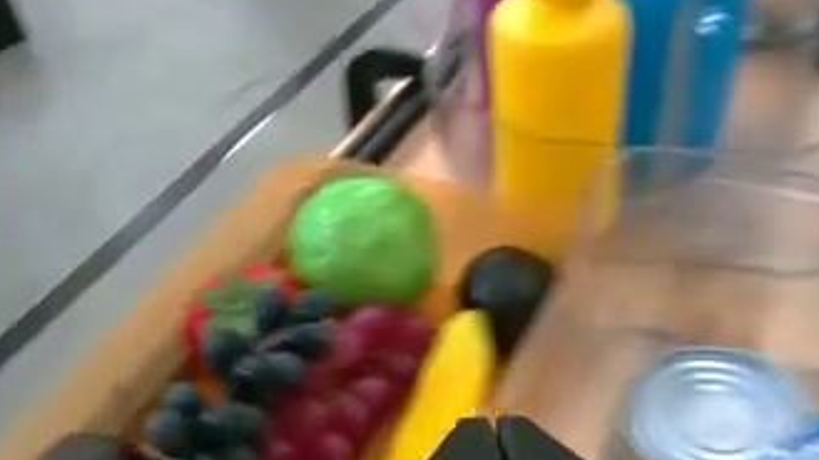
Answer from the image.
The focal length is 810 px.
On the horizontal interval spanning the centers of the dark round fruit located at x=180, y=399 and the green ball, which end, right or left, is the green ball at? right
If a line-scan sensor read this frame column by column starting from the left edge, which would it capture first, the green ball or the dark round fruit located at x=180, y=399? the dark round fruit
